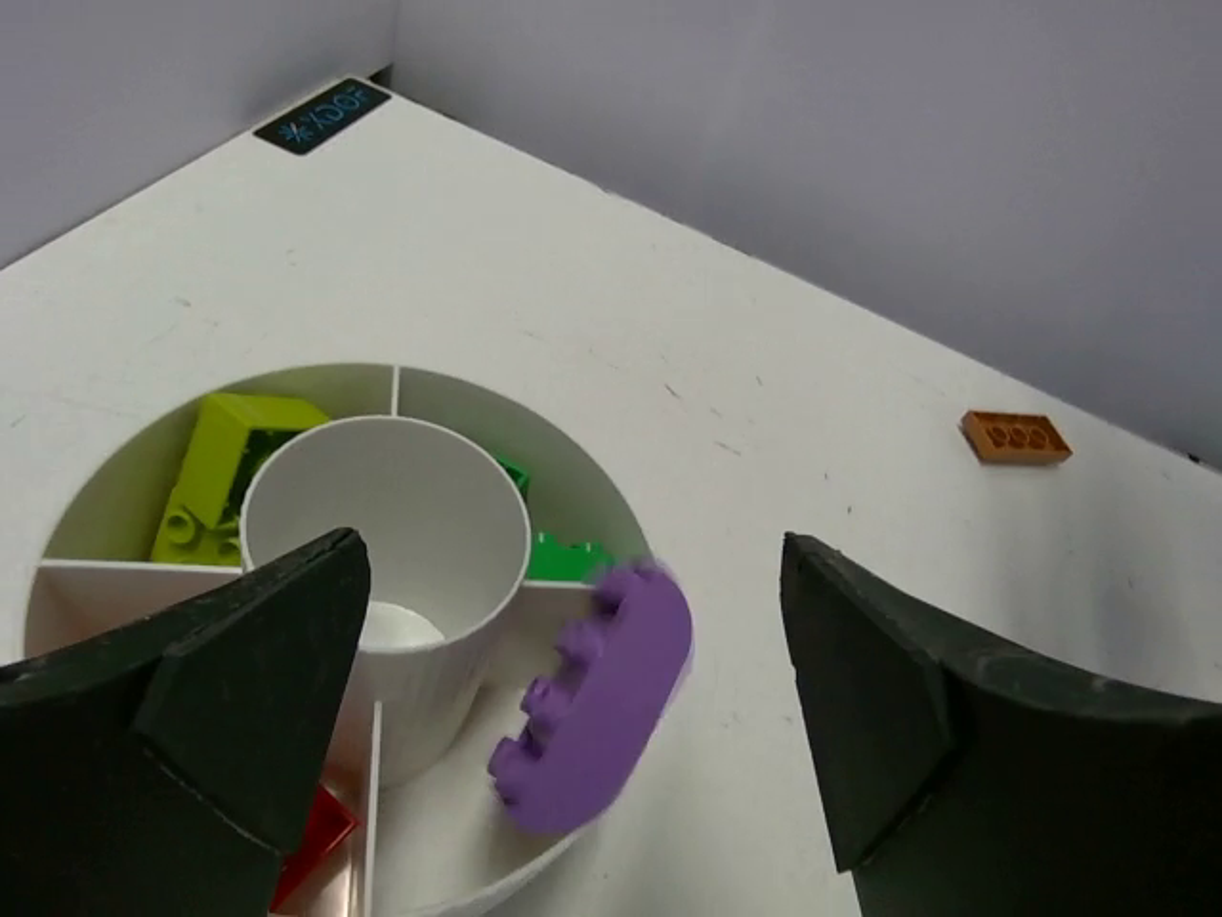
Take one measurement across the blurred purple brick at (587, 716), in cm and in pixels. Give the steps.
Actual span ≈ 6.7 cm
Endpoints: (525, 830), (666, 572)
Apparent span = √((666 − 525)² + (830 − 572)²) = 294 px
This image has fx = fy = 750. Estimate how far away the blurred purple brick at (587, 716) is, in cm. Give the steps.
Distance from the camera = focal length × actual span ÷ apparent span = 750 × 6.7 ÷ 294 = 17.1 cm
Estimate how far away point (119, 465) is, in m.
0.186
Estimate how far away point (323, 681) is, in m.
0.128
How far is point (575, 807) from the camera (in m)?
0.166
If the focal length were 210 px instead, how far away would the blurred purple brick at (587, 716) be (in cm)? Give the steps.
Distance from the camera = focal length × actual span ÷ apparent span = 210 × 6.7 ÷ 294 = 4.8 cm
